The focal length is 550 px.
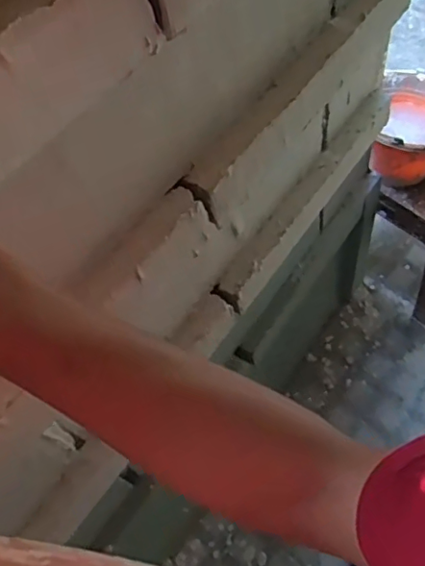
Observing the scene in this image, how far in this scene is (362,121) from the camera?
3.209 feet

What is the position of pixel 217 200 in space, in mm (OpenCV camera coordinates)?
(8, -97, 637)

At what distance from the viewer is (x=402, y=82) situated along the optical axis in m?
1.296

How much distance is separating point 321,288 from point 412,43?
1318 mm

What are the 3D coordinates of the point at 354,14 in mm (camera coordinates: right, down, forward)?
(192, -364, 705)

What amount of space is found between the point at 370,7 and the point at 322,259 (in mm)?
632

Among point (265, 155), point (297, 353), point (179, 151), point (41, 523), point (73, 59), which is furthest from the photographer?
point (297, 353)

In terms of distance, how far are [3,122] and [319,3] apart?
18.93 inches

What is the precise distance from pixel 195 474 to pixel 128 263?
30.3cm

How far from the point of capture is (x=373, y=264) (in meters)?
1.703

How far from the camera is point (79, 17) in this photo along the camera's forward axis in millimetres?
365

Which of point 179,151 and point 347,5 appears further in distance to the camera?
point 347,5

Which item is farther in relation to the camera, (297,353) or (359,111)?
(297,353)

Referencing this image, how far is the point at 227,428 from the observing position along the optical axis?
0.319 meters

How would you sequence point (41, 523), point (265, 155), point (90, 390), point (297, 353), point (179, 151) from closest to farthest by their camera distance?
point (90, 390), point (179, 151), point (265, 155), point (41, 523), point (297, 353)

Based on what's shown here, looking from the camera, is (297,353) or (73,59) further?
(297,353)

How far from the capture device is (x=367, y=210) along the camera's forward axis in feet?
4.289

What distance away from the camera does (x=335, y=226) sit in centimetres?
122.8

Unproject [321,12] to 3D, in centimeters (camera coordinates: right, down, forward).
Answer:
(14.2, -35.4, 68.5)

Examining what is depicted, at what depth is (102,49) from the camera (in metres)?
0.400

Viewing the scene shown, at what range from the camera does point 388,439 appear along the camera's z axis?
147.4 centimetres

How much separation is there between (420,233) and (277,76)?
0.825 meters

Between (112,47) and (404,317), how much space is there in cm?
144.1
